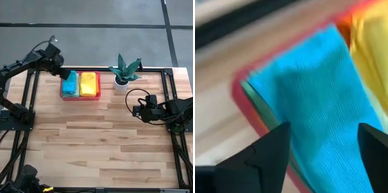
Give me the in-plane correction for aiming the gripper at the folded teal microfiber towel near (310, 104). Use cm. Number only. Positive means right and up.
(-1.1, 0.0)

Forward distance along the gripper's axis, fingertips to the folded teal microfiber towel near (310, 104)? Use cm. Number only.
4.5

